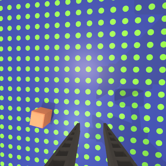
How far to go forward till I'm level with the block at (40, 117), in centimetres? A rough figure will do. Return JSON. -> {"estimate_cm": 5}
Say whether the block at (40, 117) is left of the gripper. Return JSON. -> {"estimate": true}
